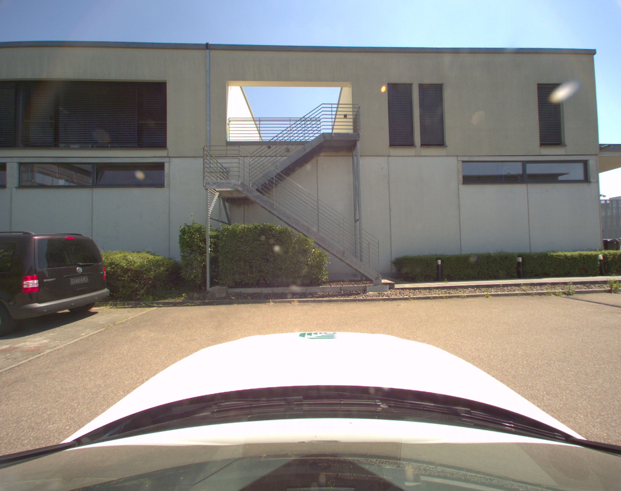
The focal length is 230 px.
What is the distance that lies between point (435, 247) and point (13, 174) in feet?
54.1

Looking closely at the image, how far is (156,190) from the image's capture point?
8.99 meters

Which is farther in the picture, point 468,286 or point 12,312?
point 468,286

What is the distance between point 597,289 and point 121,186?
16.1 meters

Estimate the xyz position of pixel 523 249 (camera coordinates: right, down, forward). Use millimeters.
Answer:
(8512, 232, 9490)

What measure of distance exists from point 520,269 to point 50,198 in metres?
17.5

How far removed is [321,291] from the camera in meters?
6.85

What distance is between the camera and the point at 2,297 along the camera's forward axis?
4.28m

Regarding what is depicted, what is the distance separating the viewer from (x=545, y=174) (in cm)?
1146

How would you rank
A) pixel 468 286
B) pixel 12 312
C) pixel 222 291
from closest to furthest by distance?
pixel 12 312
pixel 222 291
pixel 468 286

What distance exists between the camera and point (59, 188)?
881 centimetres

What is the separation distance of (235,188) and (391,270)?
6467 mm

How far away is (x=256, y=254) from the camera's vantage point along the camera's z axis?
6823mm

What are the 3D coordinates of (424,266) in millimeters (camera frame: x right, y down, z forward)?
(3826, 784, 8120)

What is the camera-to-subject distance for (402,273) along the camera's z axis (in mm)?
8471

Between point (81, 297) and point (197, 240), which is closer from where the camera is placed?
point (81, 297)

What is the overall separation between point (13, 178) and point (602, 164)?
81.9 feet

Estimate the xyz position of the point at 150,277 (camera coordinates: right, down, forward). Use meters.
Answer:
(-4.63, 0.92, 6.53)

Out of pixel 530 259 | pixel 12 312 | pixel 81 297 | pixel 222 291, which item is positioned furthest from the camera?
pixel 530 259

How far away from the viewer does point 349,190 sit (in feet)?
30.4

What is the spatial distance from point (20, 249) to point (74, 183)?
7.87 m

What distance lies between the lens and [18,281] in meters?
4.15
